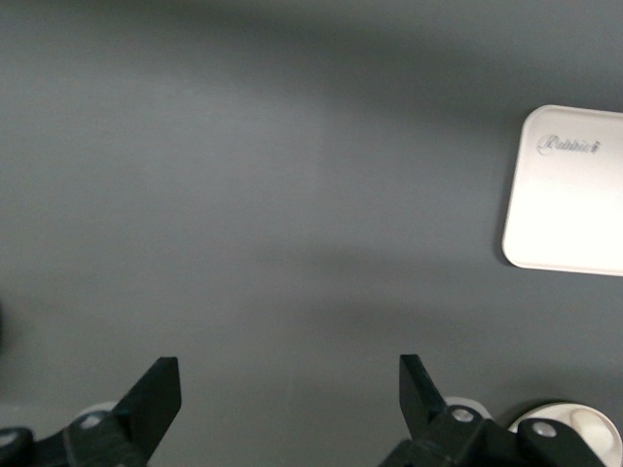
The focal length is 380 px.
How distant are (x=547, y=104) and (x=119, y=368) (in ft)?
2.285

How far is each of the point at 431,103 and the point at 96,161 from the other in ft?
1.449

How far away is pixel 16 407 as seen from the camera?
0.534 m

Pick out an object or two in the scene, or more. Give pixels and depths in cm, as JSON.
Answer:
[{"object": "tray", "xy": [569, 190], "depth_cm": 52.5}]

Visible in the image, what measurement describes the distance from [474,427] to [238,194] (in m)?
0.438

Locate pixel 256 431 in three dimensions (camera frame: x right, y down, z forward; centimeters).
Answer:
(-8.7, 29.1, 56.2)

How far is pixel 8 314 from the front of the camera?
0.510 m

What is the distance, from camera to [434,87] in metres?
0.492

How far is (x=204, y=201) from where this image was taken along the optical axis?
49.9 cm

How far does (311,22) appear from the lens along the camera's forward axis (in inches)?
18.48

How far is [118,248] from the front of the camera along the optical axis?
0.503 meters

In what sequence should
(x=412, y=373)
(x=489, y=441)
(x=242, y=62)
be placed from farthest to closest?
(x=242, y=62) → (x=412, y=373) → (x=489, y=441)

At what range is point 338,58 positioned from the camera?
0.479 metres

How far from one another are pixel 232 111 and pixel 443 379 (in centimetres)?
48.8

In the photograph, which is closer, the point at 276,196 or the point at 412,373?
the point at 412,373

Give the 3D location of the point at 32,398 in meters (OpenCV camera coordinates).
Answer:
(-0.402, 0.229, 0.533)

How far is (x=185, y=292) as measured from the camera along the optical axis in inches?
20.43

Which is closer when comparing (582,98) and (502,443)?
(502,443)
